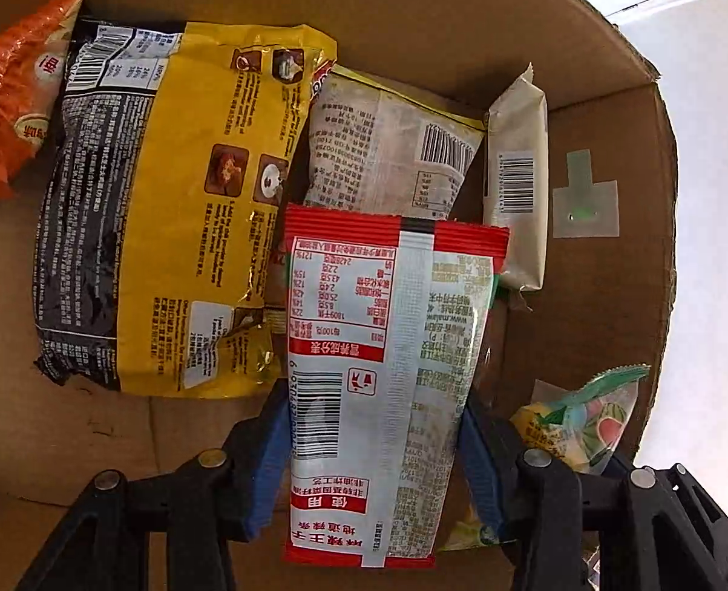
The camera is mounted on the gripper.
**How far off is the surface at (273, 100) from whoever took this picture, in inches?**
4.8

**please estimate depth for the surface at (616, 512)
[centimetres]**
6.0

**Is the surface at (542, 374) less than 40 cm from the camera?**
yes

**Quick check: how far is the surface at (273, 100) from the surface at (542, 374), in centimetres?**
20.5

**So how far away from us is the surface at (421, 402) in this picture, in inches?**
4.1

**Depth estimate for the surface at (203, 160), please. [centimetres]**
11.1

